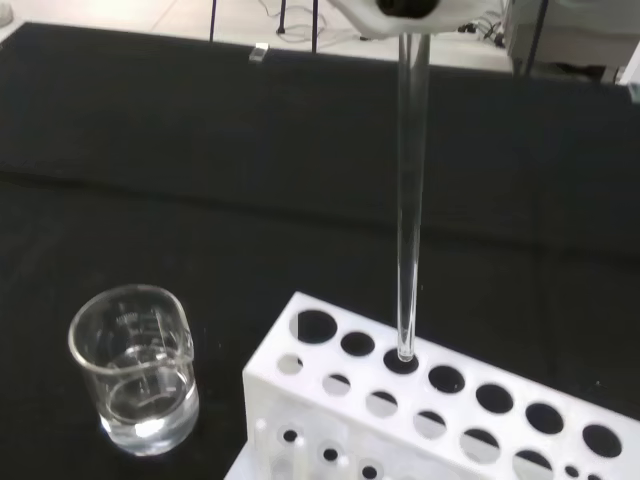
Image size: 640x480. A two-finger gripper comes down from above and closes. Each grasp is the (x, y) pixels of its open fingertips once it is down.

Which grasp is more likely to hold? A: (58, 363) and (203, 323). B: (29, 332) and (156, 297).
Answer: A

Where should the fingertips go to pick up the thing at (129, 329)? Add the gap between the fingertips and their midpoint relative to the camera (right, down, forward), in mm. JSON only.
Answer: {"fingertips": [[61, 378], [204, 332]], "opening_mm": 88, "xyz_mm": [-118, 72, 386]}

